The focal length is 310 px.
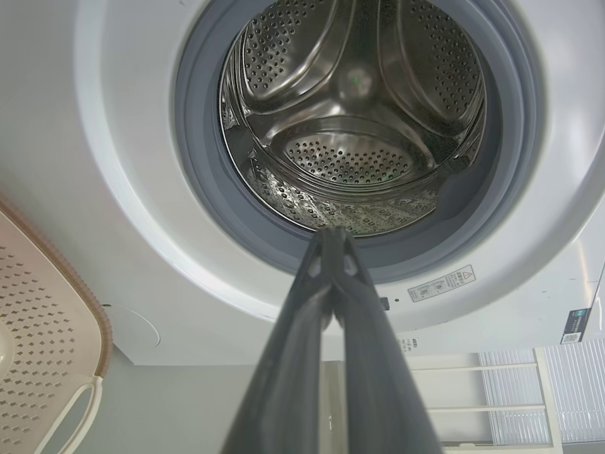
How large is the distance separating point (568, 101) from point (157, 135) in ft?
1.252

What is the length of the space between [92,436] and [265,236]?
0.451 m

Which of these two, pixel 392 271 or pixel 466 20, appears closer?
pixel 466 20

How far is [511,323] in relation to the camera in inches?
14.01

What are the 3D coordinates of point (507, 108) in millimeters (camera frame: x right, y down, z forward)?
(174, -101, 241)

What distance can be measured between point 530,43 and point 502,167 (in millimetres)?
104

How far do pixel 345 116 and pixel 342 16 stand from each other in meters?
0.181

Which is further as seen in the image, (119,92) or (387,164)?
(387,164)

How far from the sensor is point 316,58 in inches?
23.21

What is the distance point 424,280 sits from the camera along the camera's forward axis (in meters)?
0.369

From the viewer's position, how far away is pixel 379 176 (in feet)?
2.341

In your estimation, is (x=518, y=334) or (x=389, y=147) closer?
(x=518, y=334)

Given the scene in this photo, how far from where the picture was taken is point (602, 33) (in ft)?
0.640

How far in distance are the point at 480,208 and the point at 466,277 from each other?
3.86 inches

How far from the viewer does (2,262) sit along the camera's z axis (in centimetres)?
37.2

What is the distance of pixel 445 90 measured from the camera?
56.8 centimetres

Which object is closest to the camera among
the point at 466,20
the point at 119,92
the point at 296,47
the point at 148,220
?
the point at 466,20

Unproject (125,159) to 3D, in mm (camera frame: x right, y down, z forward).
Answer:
(-188, -72, 347)

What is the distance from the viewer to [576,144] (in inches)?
9.60

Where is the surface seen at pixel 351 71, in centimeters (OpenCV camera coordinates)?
(9.6, -30.4, 59.0)

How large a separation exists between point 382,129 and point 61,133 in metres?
0.534

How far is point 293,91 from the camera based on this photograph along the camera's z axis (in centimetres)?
63.5

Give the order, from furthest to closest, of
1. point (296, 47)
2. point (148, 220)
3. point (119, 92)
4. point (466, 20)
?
point (296, 47) → point (148, 220) → point (119, 92) → point (466, 20)
